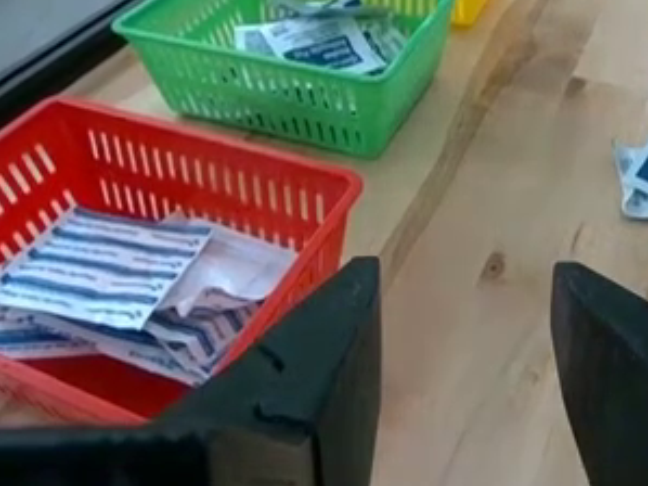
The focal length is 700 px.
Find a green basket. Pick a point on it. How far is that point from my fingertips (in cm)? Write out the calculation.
Where the fingertips would meet: at (474, 289), depth ~ 11.0 cm
Green basket: at (324, 107), depth ~ 33.0 cm
Forward = object depth - fingertip depth = 33.0 - 11.0 = 22.0 cm
Right of the fingertips ~ -5.0 cm
Down from the fingertips ~ -4.7 cm
Straight-line distance = sqrt(forward**2 + right**2 + down**2) = sqrt(22.0**2 + (-5.0)**2 + (-4.7)**2) = 23.0 cm
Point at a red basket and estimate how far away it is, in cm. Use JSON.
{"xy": [111, 161], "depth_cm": 30.0}
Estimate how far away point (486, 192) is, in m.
0.329
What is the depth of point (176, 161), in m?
0.286
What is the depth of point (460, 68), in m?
0.410
